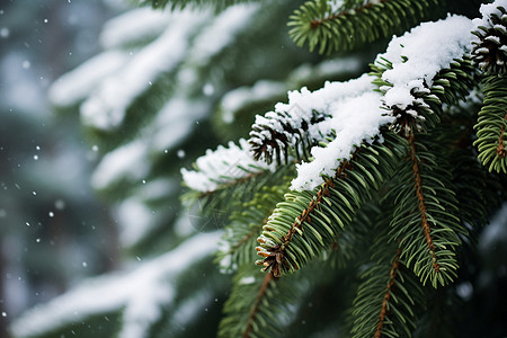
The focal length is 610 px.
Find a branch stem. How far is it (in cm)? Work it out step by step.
Pixel: (421, 202)
Endpoints: (410, 132), (435, 270)
Size in the image = √((435 - 410)² + (270 - 132)²) = 140 px
Physical size ≈ 9.1 cm
Distance from the camera = focal length × physical size / size in the image = 610 × 9.1 / 140 = 39.6 cm
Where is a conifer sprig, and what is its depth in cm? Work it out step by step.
Pixel: (427, 215)
Endpoints: (418, 135), (435, 286)
Size in the image = √((435 - 418)² + (286 - 135)²) = 152 px
Physical size ≈ 9.9 cm
Distance from the camera = focal length × physical size / size in the image = 610 × 9.9 / 152 = 39.7 cm
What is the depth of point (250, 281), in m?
0.51
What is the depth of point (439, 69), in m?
0.37
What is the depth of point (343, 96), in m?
0.41
